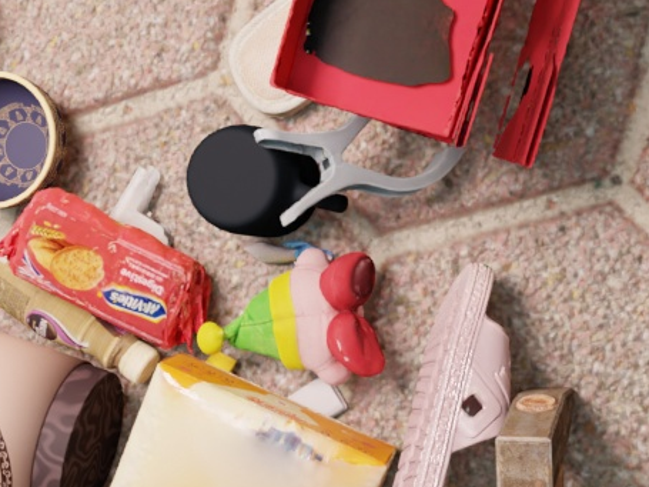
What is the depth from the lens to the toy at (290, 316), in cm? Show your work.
Opposite edges: (196, 341), (381, 342)
Actual size across the view ≈ 14.4 cm
Apparent size = √((381 − 196)² + (342 − 341)²) = 185 px
Focal length ≈ 1310 px
Distance from the camera = focal length × actual size ÷ apparent size = 1310 × 14.4 ÷ 185 = 102.0 cm
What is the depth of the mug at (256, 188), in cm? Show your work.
Opposite edges: (205, 138), (343, 211)
Actual size across the view ≈ 12.1 cm
Apparent size = √((343 − 205)² + (211 − 138)²) = 156 px
Distance from the camera = focal length × actual size ÷ apparent size = 1310 × 12.1 ÷ 156 = 101.6 cm
